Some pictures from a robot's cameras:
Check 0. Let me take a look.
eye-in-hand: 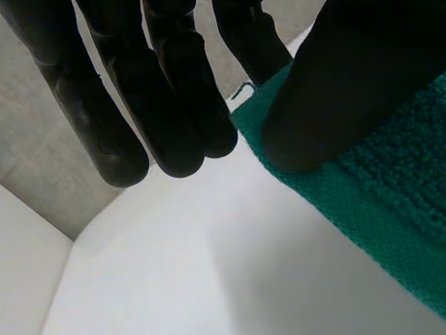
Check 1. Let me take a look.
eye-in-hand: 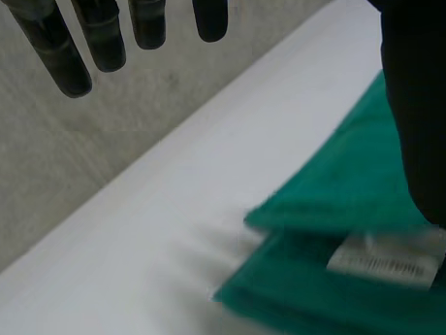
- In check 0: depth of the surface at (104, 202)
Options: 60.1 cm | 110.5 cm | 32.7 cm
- 60.1 cm
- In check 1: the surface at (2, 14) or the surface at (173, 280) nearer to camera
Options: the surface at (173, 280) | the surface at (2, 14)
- the surface at (173, 280)
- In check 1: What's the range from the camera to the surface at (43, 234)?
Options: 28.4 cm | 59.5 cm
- 59.5 cm
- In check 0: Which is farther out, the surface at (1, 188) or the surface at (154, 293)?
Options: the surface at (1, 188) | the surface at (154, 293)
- the surface at (1, 188)
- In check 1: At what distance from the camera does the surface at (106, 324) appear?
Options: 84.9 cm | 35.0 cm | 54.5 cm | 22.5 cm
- 35.0 cm
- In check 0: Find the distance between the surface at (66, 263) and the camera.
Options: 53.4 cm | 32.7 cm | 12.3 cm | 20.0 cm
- 53.4 cm
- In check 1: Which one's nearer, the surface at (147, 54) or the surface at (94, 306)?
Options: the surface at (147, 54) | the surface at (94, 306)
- the surface at (94, 306)
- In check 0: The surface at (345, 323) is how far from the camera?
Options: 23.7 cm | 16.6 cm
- 16.6 cm
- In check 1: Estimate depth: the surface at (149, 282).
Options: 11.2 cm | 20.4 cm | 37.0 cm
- 37.0 cm
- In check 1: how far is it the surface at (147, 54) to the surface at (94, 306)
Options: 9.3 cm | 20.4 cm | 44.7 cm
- 44.7 cm
